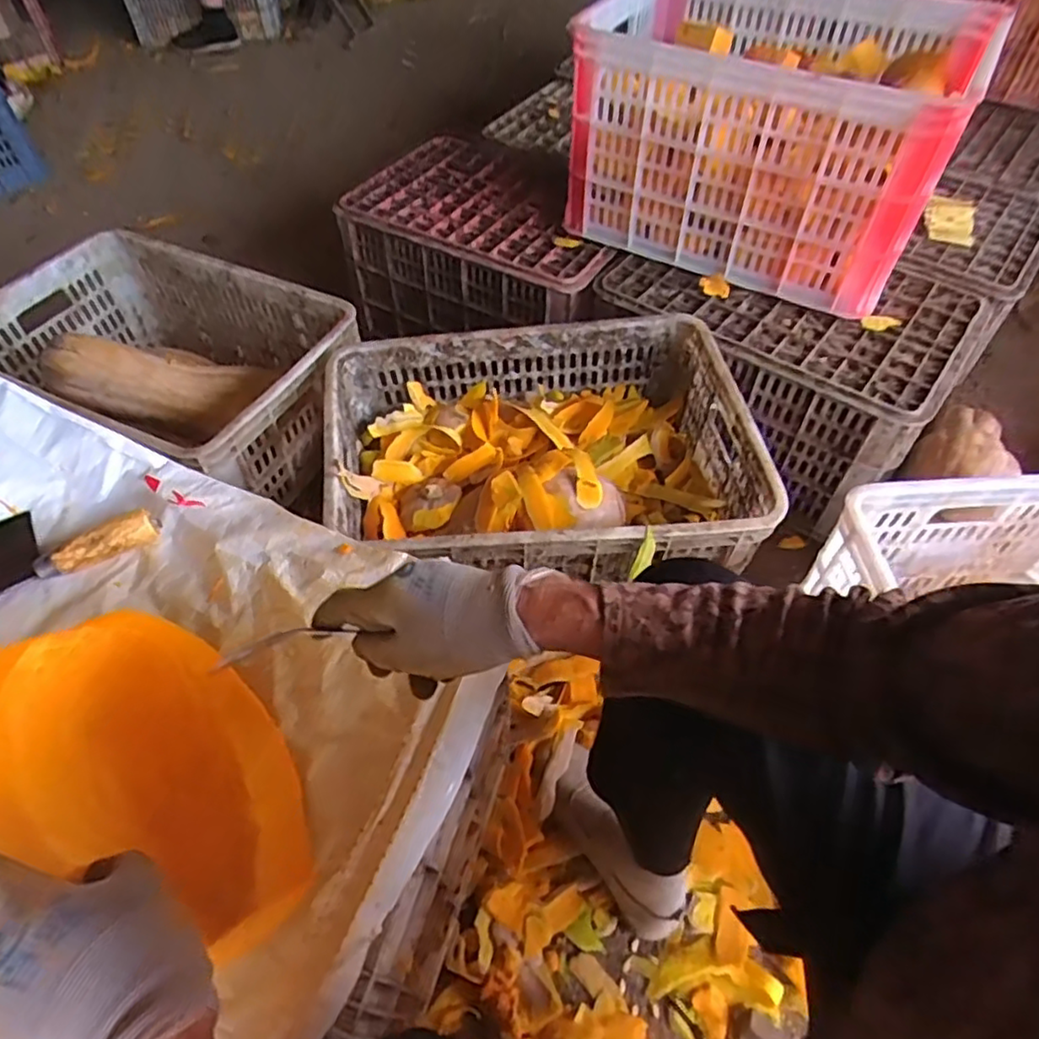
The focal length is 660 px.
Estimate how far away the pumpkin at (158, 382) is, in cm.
100.4
